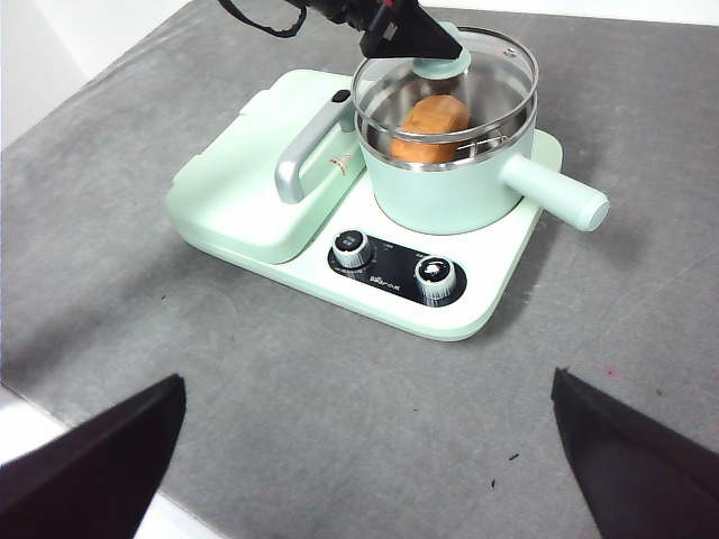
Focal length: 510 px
| fingertip-to-potato at [429, 126] distance | 13.6 inches |
